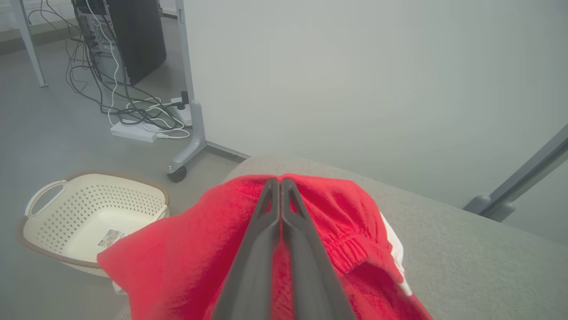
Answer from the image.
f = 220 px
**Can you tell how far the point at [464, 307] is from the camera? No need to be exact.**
Estimated at 9in.

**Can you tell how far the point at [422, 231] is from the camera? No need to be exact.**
Estimated at 12in.

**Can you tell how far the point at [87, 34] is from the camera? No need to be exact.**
Estimated at 37in.

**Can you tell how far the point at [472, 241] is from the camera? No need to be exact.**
Estimated at 12in.

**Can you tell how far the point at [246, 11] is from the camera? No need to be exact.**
Estimated at 19in.

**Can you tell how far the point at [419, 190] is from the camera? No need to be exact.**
Estimated at 25in.

